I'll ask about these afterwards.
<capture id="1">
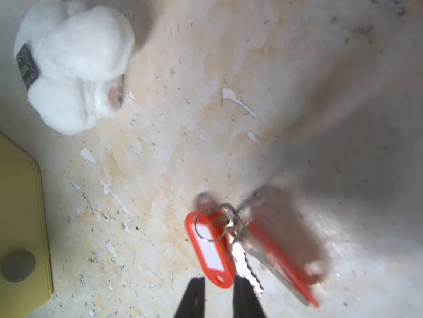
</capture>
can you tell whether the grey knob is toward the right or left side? Left
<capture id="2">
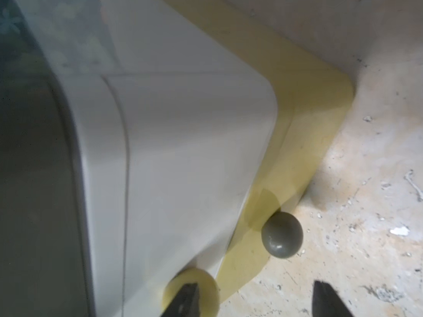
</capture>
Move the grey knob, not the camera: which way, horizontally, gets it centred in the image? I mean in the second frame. Left
